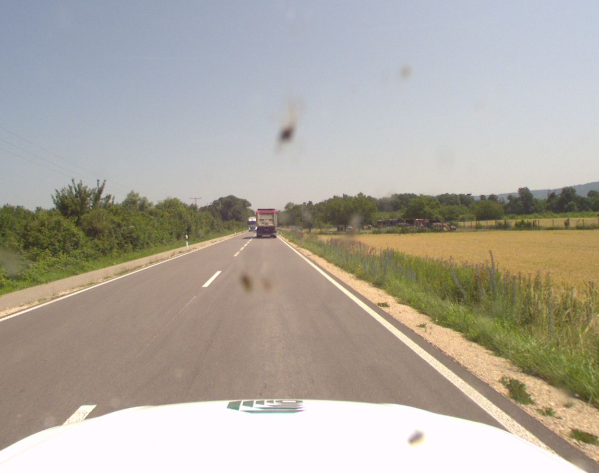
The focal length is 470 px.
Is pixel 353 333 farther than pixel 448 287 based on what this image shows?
No

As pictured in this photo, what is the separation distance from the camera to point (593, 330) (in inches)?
254

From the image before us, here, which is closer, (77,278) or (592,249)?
(77,278)

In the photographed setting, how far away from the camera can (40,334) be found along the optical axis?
7.00m

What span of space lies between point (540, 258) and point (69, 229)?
22765mm

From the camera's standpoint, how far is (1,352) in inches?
230

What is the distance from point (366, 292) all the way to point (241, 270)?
19.5 feet

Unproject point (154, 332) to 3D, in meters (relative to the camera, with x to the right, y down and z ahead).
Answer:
(-2.15, 1.38, 6.67)

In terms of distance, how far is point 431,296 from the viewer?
9.23m

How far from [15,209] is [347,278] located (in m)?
38.2

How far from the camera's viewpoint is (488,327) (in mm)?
6771

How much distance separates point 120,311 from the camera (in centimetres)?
869

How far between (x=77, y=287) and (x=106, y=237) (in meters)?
13.2

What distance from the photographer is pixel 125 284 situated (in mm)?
13360

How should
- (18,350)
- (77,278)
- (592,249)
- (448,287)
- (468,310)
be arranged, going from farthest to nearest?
(592,249), (77,278), (448,287), (468,310), (18,350)

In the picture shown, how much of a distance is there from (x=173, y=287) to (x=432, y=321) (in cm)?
669

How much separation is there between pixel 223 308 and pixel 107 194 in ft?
111

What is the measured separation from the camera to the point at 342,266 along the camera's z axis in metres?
17.9

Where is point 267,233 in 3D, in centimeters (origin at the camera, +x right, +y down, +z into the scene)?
(-433, -42, 5817)

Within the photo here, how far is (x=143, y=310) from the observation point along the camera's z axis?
8597mm

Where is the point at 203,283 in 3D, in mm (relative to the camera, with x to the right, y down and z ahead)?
(-2644, 1244, 12378)

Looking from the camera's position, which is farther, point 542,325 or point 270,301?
point 270,301

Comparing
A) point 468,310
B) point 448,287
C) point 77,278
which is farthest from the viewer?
point 77,278
